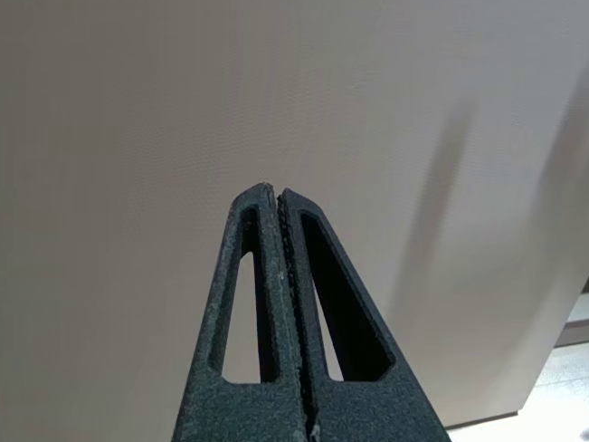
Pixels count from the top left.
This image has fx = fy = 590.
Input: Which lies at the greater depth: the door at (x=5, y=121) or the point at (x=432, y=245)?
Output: The point at (x=432, y=245).
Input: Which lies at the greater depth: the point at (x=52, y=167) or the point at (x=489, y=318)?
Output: The point at (x=489, y=318).
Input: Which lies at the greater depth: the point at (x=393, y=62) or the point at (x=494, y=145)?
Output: The point at (x=494, y=145).
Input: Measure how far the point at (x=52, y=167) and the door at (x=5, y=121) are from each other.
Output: 5.0 centimetres.
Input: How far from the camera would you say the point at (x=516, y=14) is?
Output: 47.1 centimetres.
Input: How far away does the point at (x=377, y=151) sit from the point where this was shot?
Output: 52.0 centimetres.
